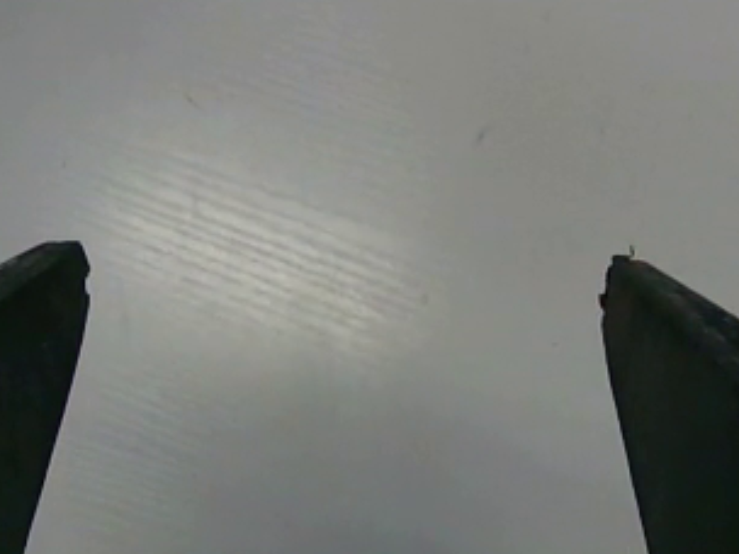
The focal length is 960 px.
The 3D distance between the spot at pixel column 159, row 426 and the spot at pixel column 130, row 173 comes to 9.7 cm.
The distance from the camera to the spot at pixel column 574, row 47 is 38.7 cm.
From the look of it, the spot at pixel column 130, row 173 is 37.4 cm from the camera.
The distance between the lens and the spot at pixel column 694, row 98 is 38.8 cm.
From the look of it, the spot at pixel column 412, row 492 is 37.0 cm from the camera.
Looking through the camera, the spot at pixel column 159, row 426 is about 36.7 cm away.
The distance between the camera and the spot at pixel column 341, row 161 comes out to 37.8 cm.
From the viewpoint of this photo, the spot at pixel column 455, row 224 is 37.9 cm away.
